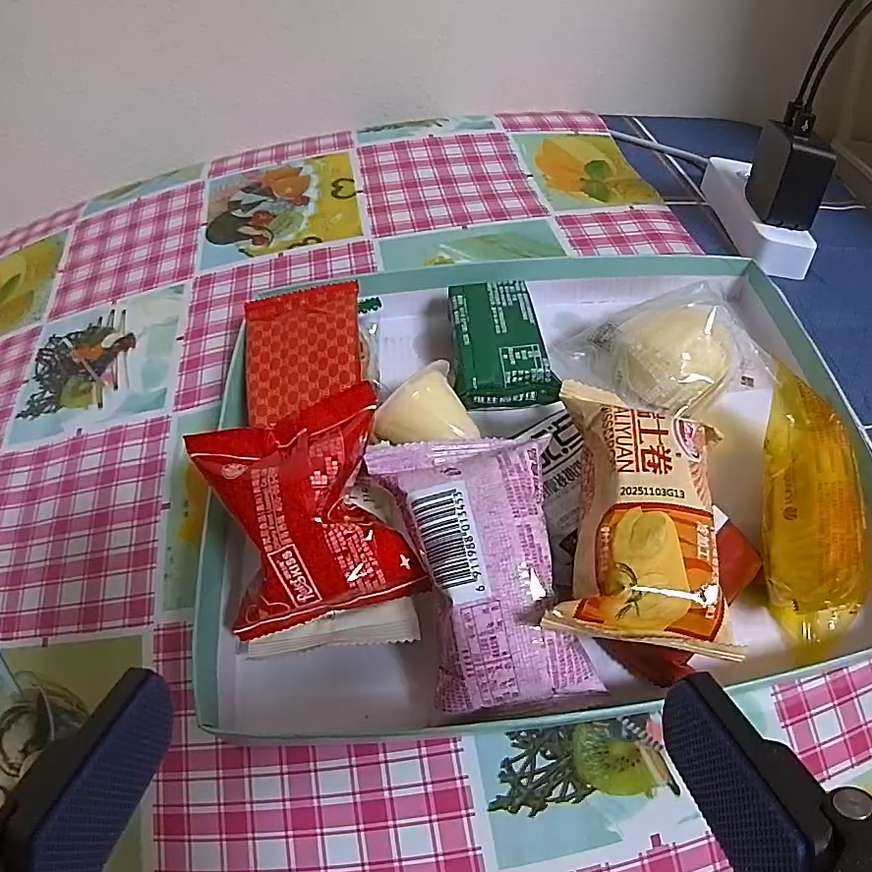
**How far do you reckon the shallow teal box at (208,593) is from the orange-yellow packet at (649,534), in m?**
0.16 meters.

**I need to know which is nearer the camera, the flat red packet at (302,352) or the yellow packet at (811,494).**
The yellow packet.

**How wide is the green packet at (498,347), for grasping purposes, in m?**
0.04 meters.

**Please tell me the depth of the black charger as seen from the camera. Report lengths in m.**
0.29 meters.

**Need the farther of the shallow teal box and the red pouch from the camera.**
The shallow teal box.

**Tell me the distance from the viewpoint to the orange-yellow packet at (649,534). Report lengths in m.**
0.17 meters.

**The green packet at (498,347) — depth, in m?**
0.27 meters.

